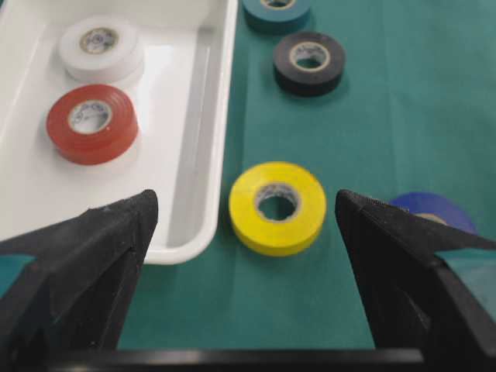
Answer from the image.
object width the white roll @ (x=101, y=48)	0.074 meters
object width the orange tape roll @ (x=91, y=124)	0.072 meters
estimated width of the yellow tape @ (x=287, y=236)	0.073 meters
